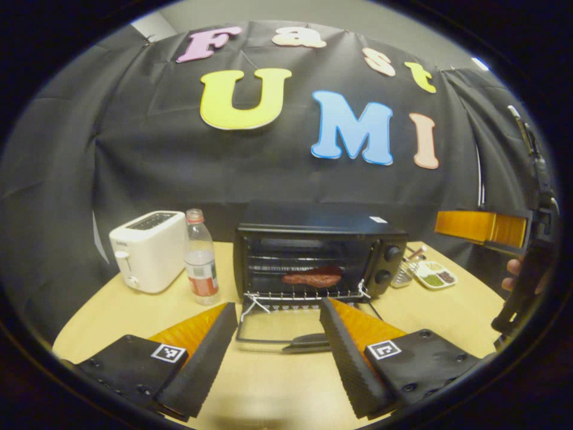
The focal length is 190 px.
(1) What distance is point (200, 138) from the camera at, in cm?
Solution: roughly 58.8 cm
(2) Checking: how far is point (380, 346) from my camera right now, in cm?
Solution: roughly 6.2 cm
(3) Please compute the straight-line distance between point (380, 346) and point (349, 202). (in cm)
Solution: roughly 69.4 cm
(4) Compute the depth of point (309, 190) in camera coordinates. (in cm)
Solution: roughly 68.7 cm
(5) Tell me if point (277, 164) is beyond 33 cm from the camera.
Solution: yes
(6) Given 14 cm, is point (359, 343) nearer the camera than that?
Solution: yes
